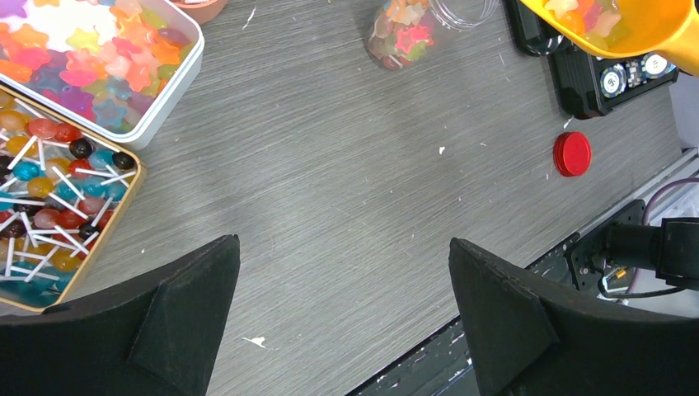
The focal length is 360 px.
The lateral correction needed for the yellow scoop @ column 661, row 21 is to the right.
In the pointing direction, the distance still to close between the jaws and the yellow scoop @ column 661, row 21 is 6.0 in.
